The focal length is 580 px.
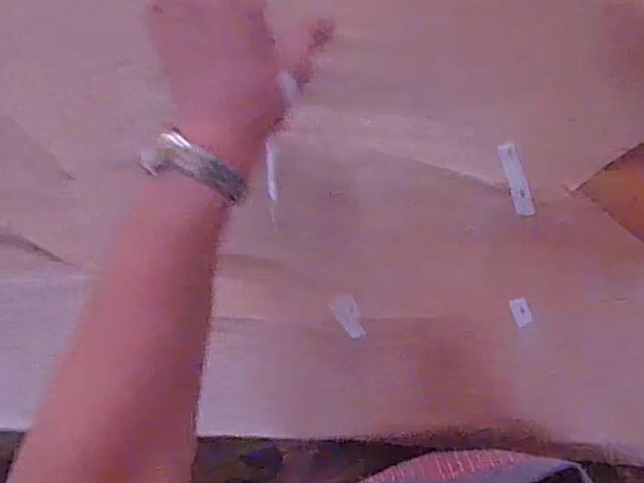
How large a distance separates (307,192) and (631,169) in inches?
10.01

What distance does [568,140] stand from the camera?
435 mm

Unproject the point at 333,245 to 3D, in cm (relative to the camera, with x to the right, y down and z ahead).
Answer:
(1.1, 0.4, 47.6)

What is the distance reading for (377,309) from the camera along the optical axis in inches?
19.17

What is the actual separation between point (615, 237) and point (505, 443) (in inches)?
7.69

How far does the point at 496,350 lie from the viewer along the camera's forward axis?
1.556 ft

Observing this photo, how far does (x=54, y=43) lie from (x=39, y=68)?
1.06 inches

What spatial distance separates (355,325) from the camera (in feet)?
1.596

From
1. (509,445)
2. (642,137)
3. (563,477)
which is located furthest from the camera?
(509,445)

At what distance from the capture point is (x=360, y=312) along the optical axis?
0.487 meters

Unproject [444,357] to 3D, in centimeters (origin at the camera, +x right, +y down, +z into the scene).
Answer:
(10.6, 10.0, 48.3)

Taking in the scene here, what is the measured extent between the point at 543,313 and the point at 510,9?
0.243 m

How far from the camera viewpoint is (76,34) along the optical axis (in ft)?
1.820

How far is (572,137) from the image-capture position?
17.06 inches

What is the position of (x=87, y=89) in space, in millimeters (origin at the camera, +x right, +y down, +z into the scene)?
(-211, -138, 560)

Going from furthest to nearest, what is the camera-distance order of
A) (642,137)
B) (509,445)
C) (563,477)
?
(509,445) > (642,137) > (563,477)

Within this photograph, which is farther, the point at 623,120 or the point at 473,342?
the point at 473,342

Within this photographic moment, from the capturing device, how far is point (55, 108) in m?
0.540

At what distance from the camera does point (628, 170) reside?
1.402ft

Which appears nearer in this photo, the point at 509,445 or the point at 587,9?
the point at 587,9

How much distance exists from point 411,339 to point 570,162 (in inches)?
7.68

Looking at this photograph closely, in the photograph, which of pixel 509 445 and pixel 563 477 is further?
pixel 509 445

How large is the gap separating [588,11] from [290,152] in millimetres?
248
